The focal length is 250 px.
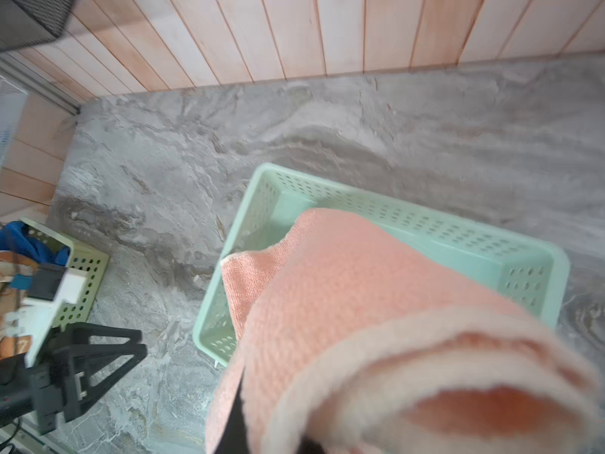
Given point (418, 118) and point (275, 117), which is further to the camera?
point (275, 117)

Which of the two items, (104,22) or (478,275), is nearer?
(478,275)

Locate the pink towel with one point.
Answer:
(353, 294)

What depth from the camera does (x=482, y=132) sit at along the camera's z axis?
1.257ft

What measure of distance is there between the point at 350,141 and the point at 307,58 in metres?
0.16

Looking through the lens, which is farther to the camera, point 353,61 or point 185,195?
point 185,195

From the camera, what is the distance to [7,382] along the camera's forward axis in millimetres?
211

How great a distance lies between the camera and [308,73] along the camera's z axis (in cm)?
47.0

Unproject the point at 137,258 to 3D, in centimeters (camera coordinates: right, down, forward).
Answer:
(-33.1, 6.0, 46.7)

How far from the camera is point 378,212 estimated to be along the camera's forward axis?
35.0 centimetres

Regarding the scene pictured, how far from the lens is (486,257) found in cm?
35.4

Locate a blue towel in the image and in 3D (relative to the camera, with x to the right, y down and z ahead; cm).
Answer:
[23,239], at (-56.2, 2.4, 43.7)

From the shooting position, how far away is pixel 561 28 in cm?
37.0

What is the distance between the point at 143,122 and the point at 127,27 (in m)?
0.18

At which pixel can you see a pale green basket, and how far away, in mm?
(471, 243), 332 mm

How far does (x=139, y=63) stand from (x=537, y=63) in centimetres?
67.2

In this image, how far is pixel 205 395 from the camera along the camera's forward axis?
1.274 feet

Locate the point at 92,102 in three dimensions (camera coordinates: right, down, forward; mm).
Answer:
(-560, -312, 600)

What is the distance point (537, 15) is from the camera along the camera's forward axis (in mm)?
356

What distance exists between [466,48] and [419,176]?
0.19 metres
